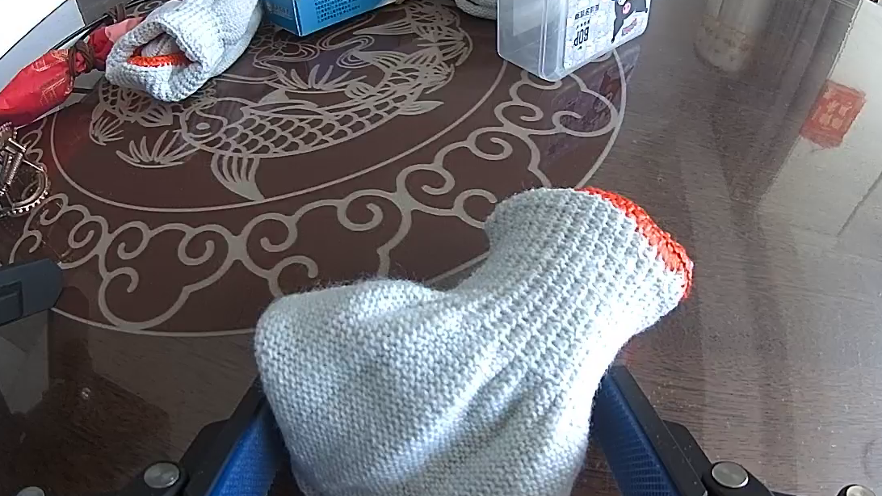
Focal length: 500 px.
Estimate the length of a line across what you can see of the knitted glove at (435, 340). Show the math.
Actual size ≈ 5.9 cm
Edge pixels: (338, 286), (588, 426)
Size in the image = √((588 − 338)² + (426 − 286)²) = 287 px
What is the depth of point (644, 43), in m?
0.24
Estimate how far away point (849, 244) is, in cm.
15.2
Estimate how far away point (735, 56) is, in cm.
23.6
